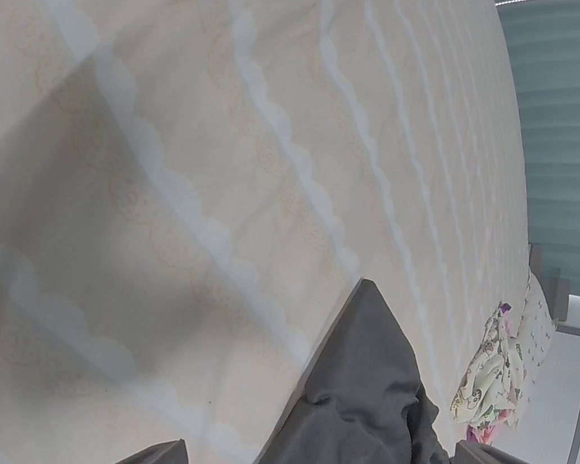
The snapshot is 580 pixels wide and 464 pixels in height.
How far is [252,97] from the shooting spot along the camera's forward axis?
163 mm

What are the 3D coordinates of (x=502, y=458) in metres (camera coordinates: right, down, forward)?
(0.059, 0.059, 0.051)

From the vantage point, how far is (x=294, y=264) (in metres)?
0.183

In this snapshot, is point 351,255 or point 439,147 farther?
point 439,147

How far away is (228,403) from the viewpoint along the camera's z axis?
5.81 inches

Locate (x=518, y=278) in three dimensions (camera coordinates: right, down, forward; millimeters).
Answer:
(892, 136, 937)

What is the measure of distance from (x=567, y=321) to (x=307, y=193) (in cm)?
201.0

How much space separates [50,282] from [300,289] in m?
0.137

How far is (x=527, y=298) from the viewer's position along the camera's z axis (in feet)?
3.720

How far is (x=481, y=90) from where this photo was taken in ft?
1.619

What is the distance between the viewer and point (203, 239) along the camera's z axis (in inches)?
5.71

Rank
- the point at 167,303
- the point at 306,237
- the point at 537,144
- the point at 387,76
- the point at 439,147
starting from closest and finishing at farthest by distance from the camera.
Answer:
the point at 167,303 → the point at 306,237 → the point at 387,76 → the point at 439,147 → the point at 537,144

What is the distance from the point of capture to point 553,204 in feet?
4.101

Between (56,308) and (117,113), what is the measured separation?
0.084 metres

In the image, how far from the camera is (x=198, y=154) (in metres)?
0.144

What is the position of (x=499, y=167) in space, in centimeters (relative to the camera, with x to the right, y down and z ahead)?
(47.6, -17.6, 59.3)

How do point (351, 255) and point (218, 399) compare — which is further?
point (351, 255)

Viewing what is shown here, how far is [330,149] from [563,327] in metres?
1.934

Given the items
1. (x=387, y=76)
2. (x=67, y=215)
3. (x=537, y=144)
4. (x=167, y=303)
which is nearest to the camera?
(x=67, y=215)

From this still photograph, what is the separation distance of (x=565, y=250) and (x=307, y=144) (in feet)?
6.437

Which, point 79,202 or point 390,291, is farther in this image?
point 390,291

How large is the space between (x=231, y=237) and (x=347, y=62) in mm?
165

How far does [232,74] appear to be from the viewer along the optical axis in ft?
0.507
